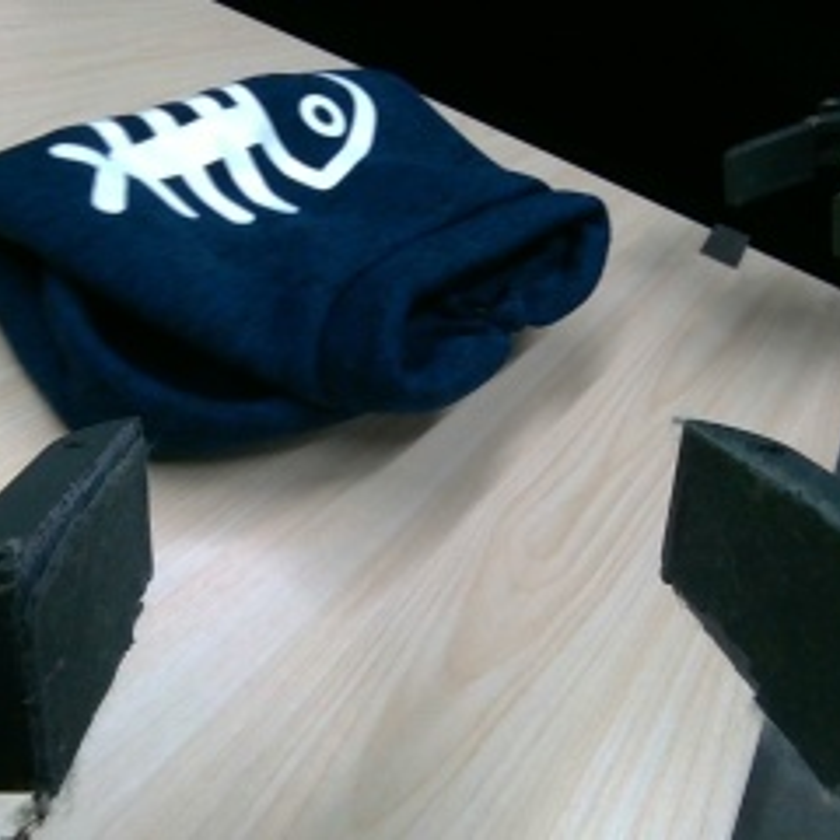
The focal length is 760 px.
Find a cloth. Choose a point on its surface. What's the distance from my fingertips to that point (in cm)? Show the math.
Where the fingertips would meet: at (408, 470), depth ≈ 11.4 cm
Cloth: at (264, 267), depth ≈ 22.8 cm
Forward = object depth − fingertip depth = 22.8 − 11.4 = 11.4 cm
Right of the fingertips ≈ -3.3 cm
Down from the fingertips ≈ -5.3 cm
Distance = √(forward² + right² + down²) = √(11.4² + (-3.3)² + (-5.3)²) = 13.0 cm
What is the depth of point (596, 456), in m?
0.264
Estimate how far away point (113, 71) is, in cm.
43.0
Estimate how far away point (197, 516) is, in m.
0.209
